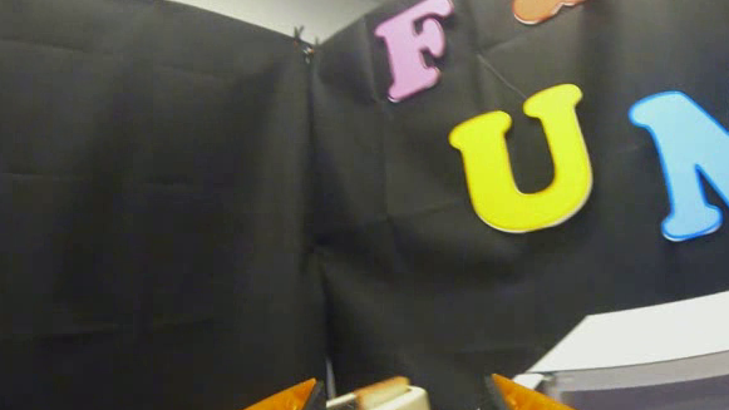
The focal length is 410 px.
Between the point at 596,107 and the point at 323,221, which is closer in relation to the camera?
the point at 596,107

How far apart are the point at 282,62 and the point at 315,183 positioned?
19.42 inches

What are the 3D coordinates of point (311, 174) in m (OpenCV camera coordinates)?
(-0.155, -0.101, 1.193)

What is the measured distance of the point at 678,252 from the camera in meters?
0.53

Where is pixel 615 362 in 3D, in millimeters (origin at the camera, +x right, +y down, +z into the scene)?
(204, 149, 269)

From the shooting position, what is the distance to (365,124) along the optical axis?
109.7 centimetres

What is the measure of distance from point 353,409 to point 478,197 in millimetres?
536

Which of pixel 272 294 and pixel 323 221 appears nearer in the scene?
pixel 272 294

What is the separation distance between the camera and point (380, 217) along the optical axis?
3.268ft

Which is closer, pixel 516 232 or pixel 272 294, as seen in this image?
pixel 516 232

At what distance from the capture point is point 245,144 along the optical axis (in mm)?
1084

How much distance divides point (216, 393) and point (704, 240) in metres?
1.05

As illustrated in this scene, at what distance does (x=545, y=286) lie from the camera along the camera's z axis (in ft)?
2.27

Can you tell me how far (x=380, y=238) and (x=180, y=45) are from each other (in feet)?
2.83

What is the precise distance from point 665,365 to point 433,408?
2.255ft

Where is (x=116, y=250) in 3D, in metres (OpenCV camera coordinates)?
(-0.556, 0.108, 0.792)

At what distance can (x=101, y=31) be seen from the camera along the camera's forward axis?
2.866 feet

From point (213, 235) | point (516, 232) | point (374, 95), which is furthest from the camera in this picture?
point (374, 95)

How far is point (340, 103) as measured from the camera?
118.3 cm

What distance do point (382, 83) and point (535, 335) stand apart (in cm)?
82.1

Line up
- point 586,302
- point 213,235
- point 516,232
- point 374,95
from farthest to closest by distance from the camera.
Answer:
point 374,95 → point 213,235 → point 516,232 → point 586,302

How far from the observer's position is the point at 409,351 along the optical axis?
2.862ft

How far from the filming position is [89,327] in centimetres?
69.8
